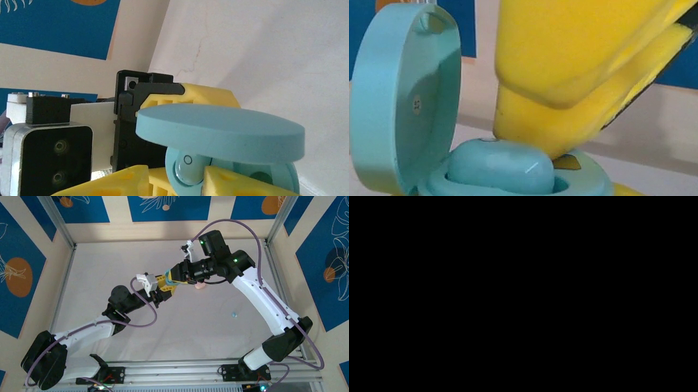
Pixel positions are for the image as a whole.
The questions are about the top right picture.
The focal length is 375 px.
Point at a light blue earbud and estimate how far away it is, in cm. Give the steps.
Location: (497, 171)
Endpoints: (450, 157), (553, 174)
Size in the image = √((553 - 450)² + (174 - 157)²) = 104 px
Real size ≈ 2.0 cm
Depth = focal length × real size / size in the image = 375 × 2.0 / 104 = 7.2 cm
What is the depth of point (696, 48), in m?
0.626
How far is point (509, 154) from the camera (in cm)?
7.0
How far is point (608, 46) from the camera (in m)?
0.055
